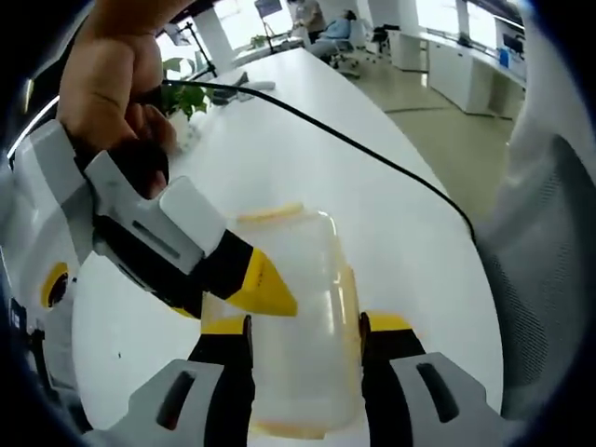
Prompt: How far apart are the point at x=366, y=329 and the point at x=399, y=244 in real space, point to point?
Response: 140 millimeters or so.

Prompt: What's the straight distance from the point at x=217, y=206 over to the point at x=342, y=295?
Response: It's about 235 millimeters.

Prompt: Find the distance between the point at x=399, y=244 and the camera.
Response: Maybe 199 millimeters.

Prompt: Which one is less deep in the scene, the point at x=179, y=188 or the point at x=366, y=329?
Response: Closer: the point at x=179, y=188

